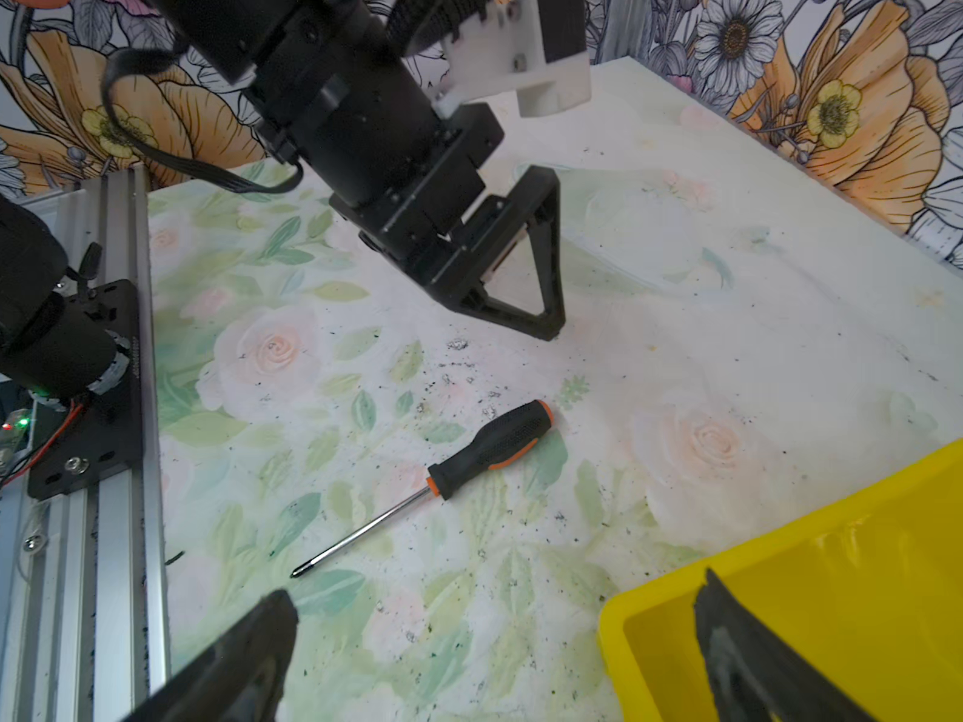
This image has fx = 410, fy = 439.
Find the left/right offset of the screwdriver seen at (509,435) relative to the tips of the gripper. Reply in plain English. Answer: The arm's lateral step to align the jaws with the screwdriver seen at (509,435) is 1.2 centimetres to the right.
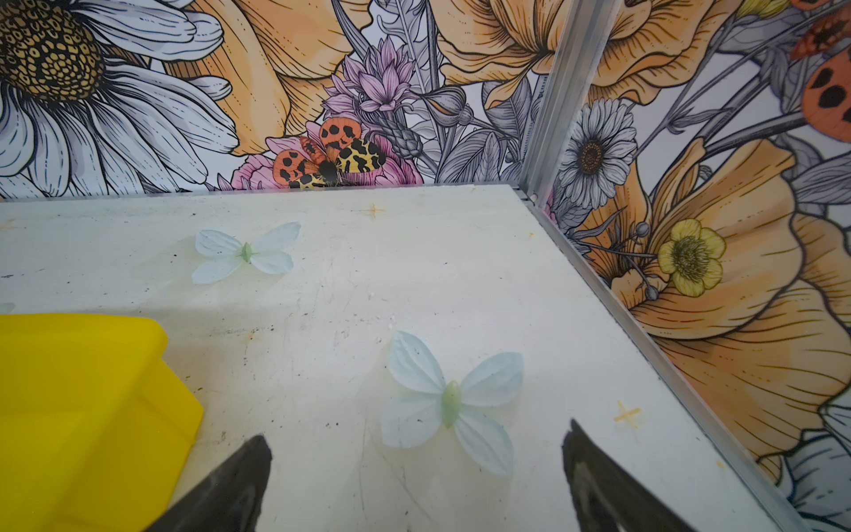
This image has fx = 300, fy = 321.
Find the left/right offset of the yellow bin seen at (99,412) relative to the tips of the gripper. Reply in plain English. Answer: The arm's lateral step to align the jaws with the yellow bin seen at (99,412) is 12.6 centimetres to the left.
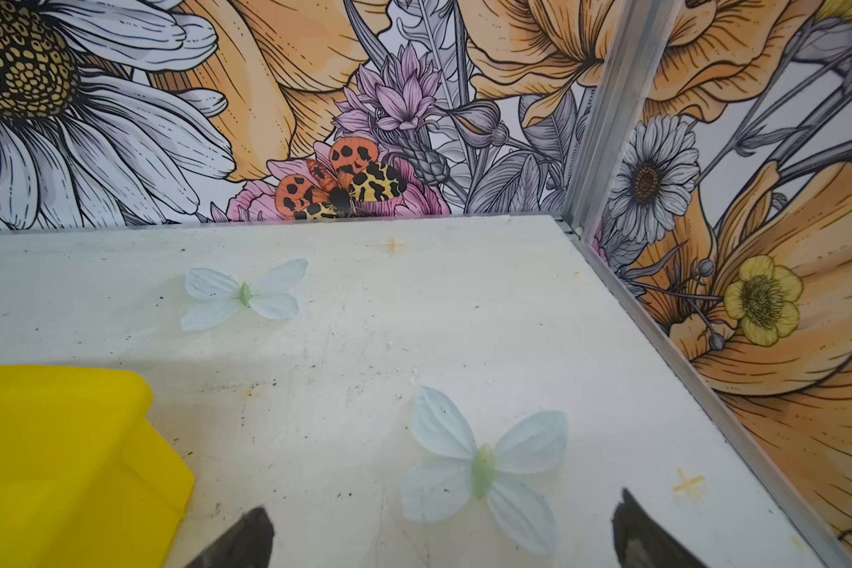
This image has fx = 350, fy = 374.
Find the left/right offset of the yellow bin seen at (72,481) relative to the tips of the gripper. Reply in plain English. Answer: The arm's lateral step to align the jaws with the yellow bin seen at (72,481) is 12.6 centimetres to the left.
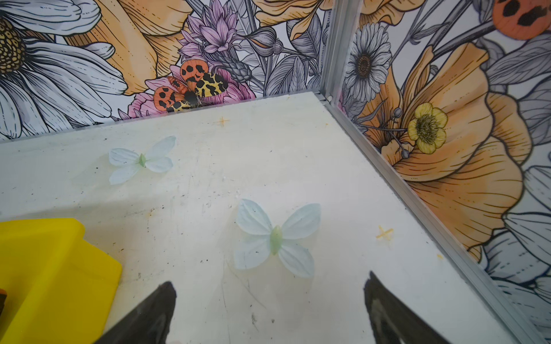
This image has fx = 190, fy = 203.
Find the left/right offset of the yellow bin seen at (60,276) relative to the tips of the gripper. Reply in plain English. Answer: The arm's lateral step to align the jaws with the yellow bin seen at (60,276) is 14.2 centimetres to the left.
